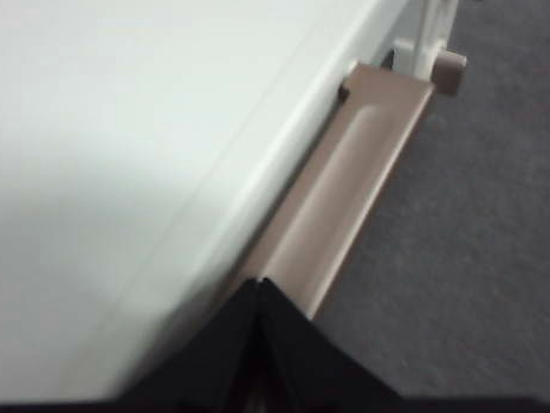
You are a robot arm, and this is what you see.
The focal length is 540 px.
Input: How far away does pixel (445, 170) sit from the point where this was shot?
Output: 0.369 m
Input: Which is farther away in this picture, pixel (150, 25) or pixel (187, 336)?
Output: pixel (150, 25)
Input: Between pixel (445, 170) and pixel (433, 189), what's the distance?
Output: 0.017 m
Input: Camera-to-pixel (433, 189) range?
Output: 0.363 m
